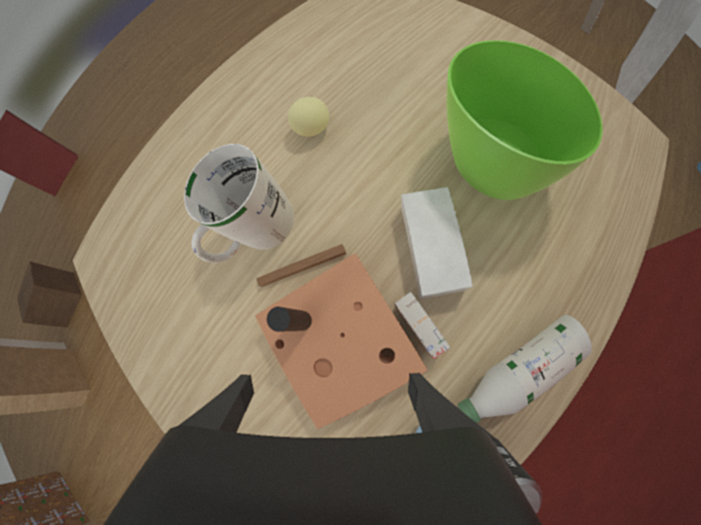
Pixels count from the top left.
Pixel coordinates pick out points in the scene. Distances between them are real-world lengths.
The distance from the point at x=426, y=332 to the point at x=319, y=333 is 10.5 centimeters.
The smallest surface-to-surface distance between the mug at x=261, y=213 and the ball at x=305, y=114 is 8.2 centimeters.
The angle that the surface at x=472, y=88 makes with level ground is 80 degrees.
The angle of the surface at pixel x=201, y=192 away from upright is 0 degrees.
